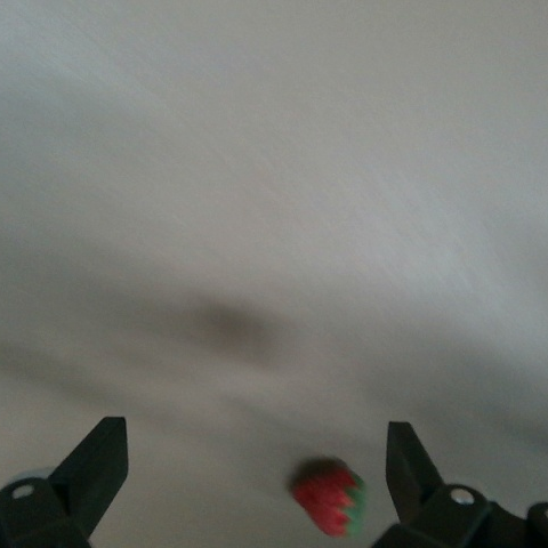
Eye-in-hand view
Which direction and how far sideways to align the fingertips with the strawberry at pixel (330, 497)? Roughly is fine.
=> 33 millimeters to the right.
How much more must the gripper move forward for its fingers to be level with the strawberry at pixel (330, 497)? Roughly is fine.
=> Approximately 52 millimeters.
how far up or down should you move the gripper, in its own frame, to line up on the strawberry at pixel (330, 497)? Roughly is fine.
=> 52 millimeters down.
